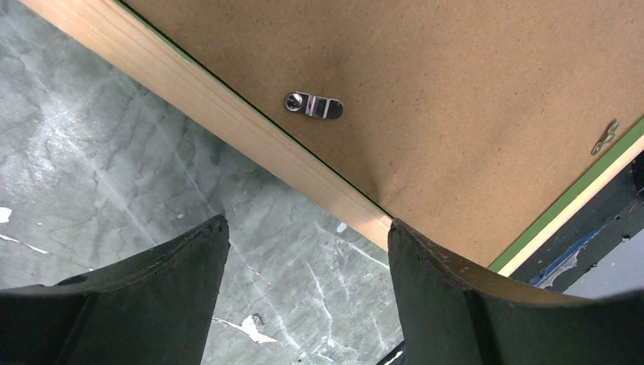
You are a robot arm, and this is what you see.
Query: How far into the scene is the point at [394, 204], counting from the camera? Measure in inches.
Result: 6.5 in
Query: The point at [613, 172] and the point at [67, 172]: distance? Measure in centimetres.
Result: 30.1 cm
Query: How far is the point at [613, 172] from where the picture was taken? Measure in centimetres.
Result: 21.3 cm
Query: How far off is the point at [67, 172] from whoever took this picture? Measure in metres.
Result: 0.120 m
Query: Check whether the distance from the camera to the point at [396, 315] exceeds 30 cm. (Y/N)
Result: N
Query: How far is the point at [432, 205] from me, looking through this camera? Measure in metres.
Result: 0.176 m
